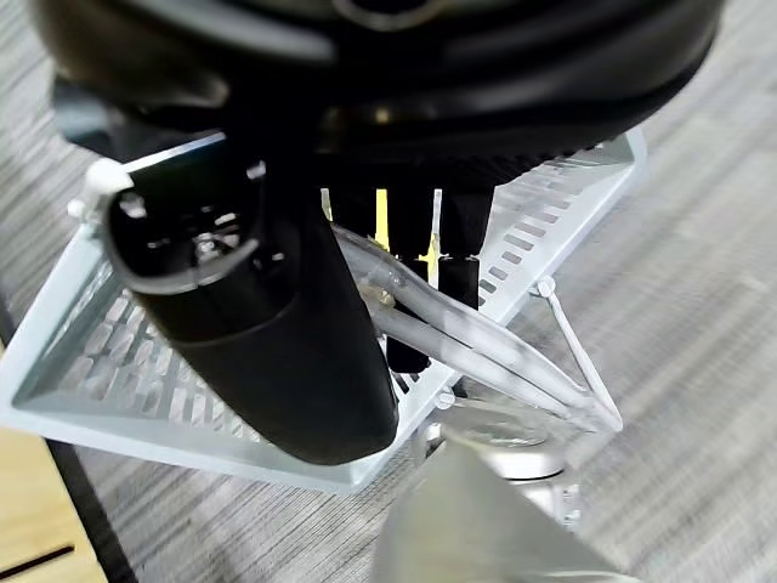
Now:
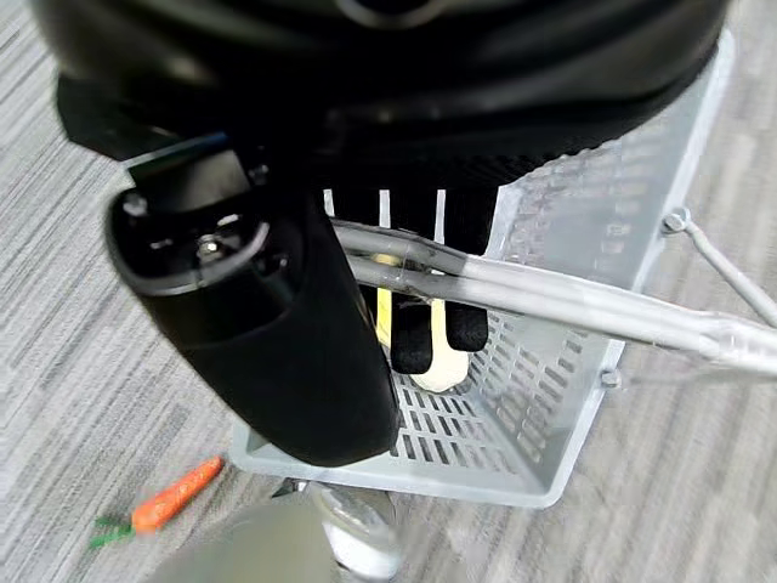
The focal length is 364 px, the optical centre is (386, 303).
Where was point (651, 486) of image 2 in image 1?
[708, 479]
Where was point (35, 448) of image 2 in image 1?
hidden
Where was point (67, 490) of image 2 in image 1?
hidden
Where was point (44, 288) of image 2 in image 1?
hidden
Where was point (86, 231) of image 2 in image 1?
hidden
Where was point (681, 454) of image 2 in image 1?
[755, 462]
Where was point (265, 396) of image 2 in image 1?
on the gripper
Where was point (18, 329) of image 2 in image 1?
hidden
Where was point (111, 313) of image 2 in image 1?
hidden
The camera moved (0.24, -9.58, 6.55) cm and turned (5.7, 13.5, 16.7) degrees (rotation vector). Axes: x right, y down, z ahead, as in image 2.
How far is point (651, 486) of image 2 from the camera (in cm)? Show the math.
In image 1: (708, 479)
Lens distortion: small
With the camera's turn undone = (708, 479) rotated by (-5.7, -13.5, -16.7) degrees = (623, 414)
Disparity in y = 414 - 486 = -72 px
Pixels from centre = 414 - 303 = 111 px
Depth = (focal length * move down - pixels from centre * move ahead) / disparity = (364 * (-9.58) - 111 * 6.55) / (-72) = (-3487.12 - 727.05) / (-72) = -4214.17 / (-72) = 58.5 cm
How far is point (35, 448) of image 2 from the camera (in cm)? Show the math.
In image 1: hidden, so can't triangulate
Depth by eye ≈ 59.4 cm
